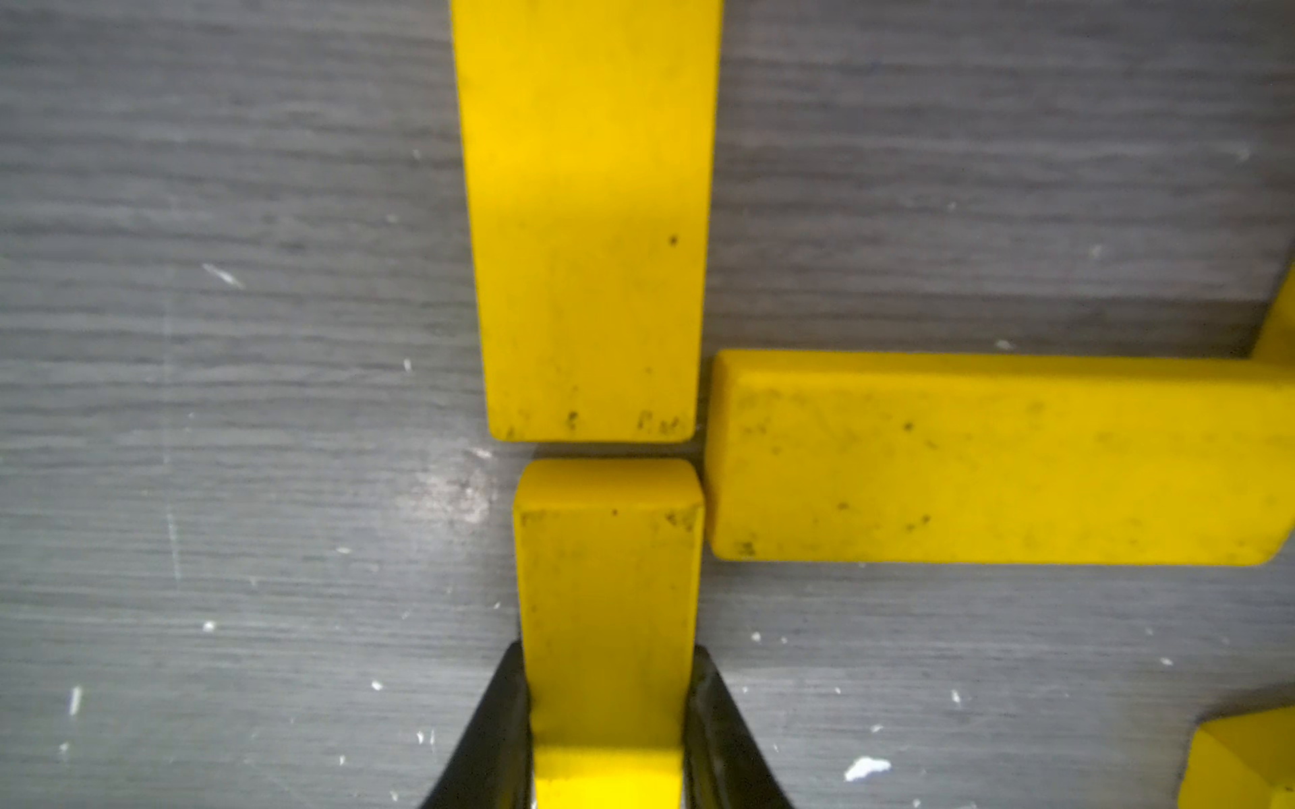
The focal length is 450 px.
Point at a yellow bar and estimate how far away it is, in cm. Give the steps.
Position in the image: (587, 79)
Edge pixels: (471, 221), (707, 221)
Size in pixels = 707 − 471 = 236 px
Real size ≈ 3.1 cm
Distance = focal length × real size / size in pixels = 450 × 3.1 / 236 = 5.9 cm
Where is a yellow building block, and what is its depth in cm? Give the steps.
Position in the image: (604, 518)
Edge pixels: (522, 634), (693, 634)
Size in pixels = 693 − 522 = 171 px
Real size ≈ 2.9 cm
Distance = focal length × real size / size in pixels = 450 × 2.9 / 171 = 7.6 cm
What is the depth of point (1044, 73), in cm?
6.1
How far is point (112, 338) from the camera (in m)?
0.073
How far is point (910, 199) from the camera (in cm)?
6.6
